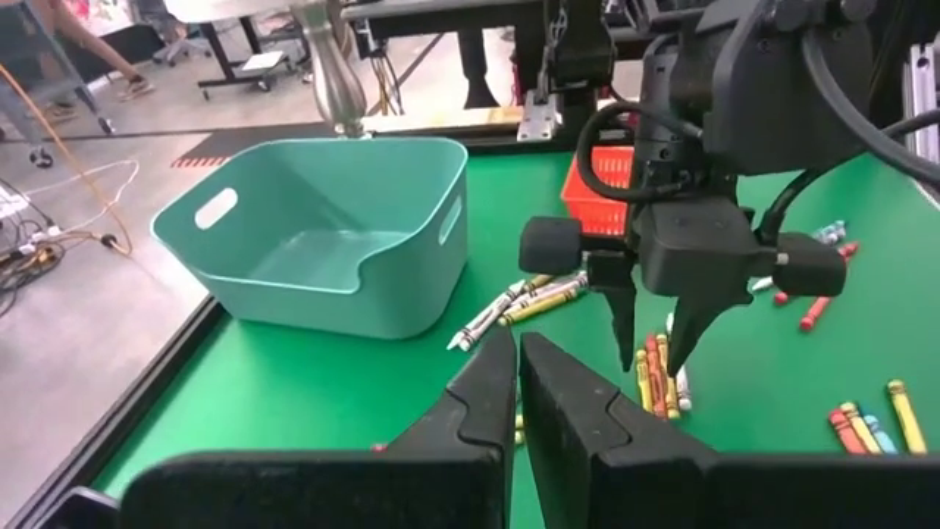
The correct sideways move for the gripper to avoid the yellow crayon seen at (896, 387) is to the left.
The sideways direction that takes the gripper away from the orange-red crayon seen at (849, 440) is left.
best vertical move in the frame to get away from the yellow crayon seen at (896, 387): up
